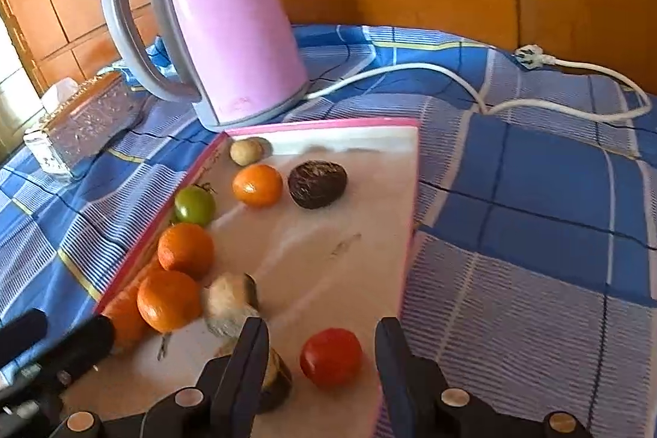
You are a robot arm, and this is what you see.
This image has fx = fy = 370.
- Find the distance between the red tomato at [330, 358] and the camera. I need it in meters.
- 0.166m
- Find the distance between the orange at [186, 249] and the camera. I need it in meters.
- 0.228m
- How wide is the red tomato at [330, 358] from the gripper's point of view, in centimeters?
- 3.0cm
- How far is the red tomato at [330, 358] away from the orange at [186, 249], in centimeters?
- 12.0cm
